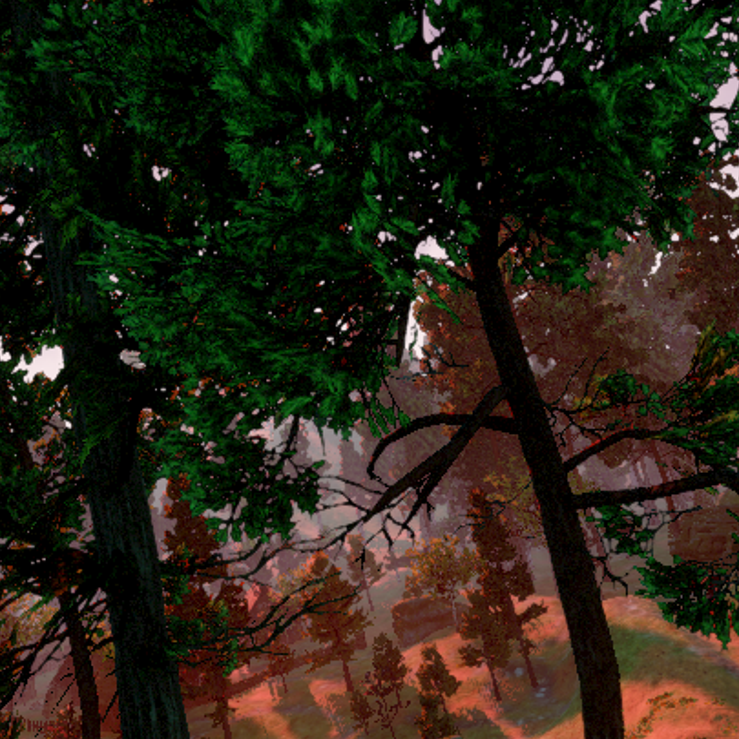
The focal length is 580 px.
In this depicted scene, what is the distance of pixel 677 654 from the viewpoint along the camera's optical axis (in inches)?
1340

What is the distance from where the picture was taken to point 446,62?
3.46 m

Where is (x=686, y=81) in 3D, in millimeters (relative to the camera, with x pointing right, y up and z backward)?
(1304, 1173, -2551)

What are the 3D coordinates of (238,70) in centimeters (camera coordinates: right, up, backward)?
(-74, 165, -338)

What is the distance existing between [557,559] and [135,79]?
702 centimetres

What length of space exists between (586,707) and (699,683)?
32.1 metres

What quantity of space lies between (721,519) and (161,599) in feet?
181

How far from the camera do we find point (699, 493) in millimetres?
76616

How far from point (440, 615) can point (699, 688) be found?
36185mm

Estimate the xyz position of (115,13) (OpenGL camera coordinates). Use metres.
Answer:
(-3.35, 4.62, -7.94)

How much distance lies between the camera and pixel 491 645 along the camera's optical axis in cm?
4681

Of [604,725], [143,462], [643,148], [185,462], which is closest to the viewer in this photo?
[643,148]

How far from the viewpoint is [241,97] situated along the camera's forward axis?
3339mm

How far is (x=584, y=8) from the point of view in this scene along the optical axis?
3.11m

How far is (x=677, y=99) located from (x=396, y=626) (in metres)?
70.2

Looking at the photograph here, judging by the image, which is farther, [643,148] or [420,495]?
[420,495]

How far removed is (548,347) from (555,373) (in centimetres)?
311

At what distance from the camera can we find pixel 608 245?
4229 mm

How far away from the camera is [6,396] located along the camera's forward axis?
19913mm

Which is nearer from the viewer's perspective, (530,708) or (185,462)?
(185,462)

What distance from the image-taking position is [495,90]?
3.52 meters

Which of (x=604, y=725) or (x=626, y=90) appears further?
(x=604, y=725)

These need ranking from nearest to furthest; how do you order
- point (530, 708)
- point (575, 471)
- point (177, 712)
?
point (177, 712) < point (530, 708) < point (575, 471)
